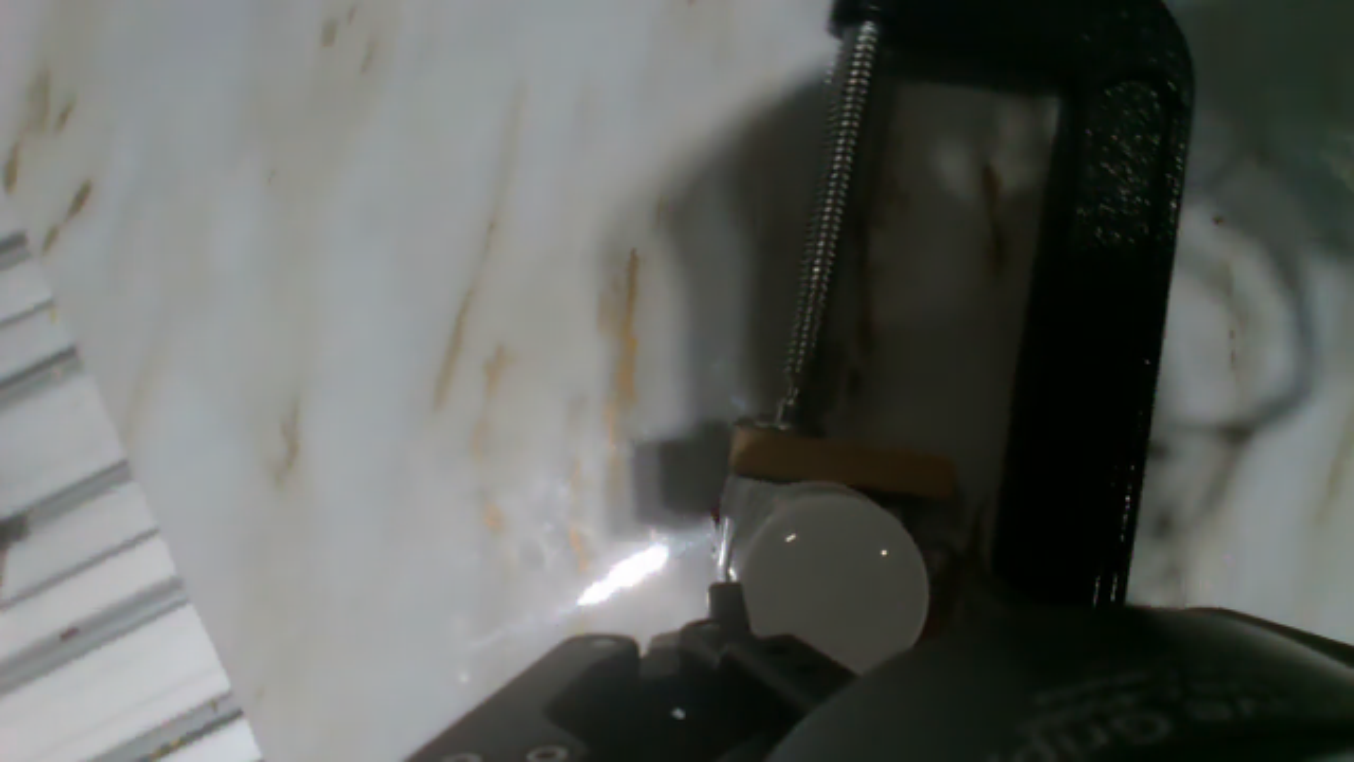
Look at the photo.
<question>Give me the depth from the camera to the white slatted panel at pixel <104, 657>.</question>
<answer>34.3 centimeters, roughly.</answer>
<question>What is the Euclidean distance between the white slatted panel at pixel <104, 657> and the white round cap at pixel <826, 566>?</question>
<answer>~27.0 centimeters</answer>
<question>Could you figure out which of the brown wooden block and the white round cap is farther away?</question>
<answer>The brown wooden block.</answer>
